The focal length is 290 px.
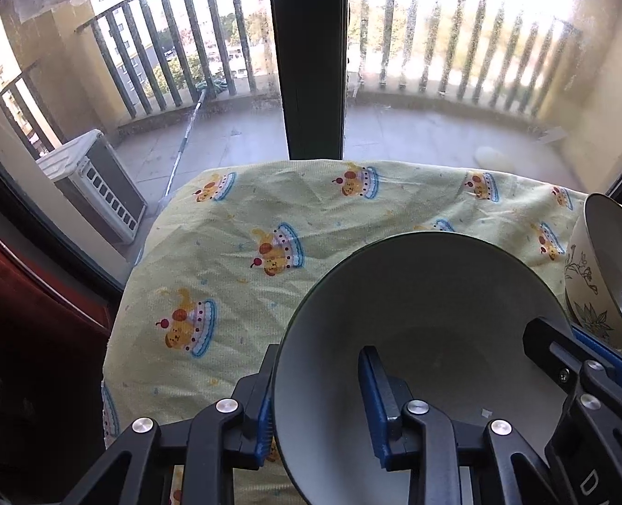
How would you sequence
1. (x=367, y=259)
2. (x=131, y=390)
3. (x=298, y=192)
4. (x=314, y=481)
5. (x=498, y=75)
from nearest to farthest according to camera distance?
(x=314, y=481), (x=367, y=259), (x=131, y=390), (x=298, y=192), (x=498, y=75)

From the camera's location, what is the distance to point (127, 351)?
0.14 metres

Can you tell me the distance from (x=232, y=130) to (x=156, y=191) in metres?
0.57

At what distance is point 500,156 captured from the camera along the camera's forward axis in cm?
136.7

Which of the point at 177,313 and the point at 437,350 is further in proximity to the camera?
the point at 177,313

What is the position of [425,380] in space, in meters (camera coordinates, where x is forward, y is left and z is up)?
(0.113, -0.053, -0.058)

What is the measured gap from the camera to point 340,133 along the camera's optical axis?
0.35 m

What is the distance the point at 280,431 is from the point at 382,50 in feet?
6.35

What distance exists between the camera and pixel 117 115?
1611mm

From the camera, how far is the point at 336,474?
7.4 cm

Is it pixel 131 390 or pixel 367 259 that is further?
pixel 131 390

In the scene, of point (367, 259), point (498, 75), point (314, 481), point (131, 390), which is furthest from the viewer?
point (498, 75)

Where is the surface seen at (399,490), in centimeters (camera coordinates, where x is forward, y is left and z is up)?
(7.7, -3.4, -9.2)

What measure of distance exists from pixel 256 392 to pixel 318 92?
330 millimetres

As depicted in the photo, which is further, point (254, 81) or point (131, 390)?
point (254, 81)

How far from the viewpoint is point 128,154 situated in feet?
5.12

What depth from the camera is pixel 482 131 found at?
59.10 inches

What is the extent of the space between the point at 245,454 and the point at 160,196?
1.51 metres

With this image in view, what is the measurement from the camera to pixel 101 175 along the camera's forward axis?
944mm

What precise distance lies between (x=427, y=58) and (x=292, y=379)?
1.99m

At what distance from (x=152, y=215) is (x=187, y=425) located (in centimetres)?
141.5

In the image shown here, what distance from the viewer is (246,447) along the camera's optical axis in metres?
0.06

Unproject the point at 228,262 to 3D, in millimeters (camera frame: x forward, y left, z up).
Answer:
(187, 56, -6)
